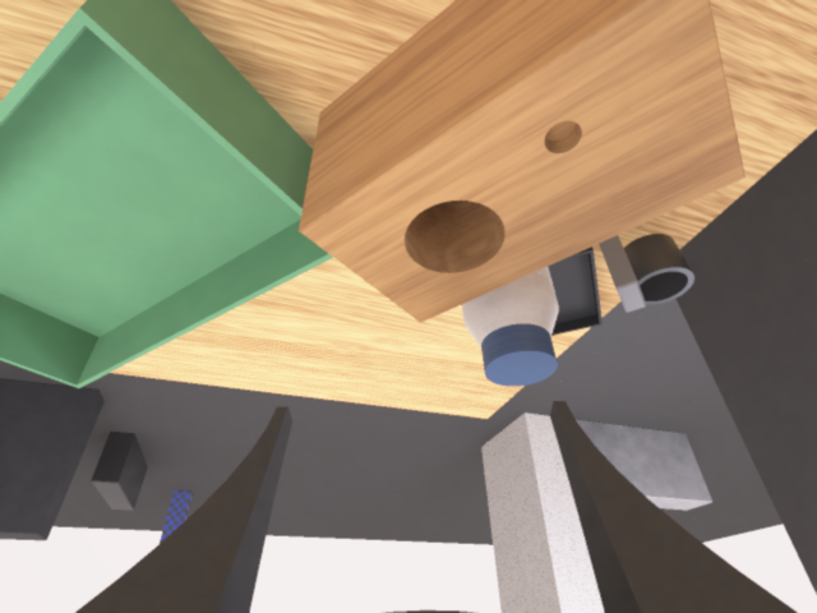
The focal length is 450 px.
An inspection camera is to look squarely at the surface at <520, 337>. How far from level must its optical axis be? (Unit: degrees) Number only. 0
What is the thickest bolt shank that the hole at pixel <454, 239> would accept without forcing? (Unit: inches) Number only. 1.3
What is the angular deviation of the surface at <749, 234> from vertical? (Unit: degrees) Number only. 0
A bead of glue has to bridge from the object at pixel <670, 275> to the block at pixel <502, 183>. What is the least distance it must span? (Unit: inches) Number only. 3.7
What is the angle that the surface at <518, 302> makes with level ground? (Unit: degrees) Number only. 65
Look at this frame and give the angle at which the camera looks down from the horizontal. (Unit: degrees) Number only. 37
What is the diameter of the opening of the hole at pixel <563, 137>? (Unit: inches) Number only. 0.4
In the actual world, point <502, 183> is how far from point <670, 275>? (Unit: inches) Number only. 7.0
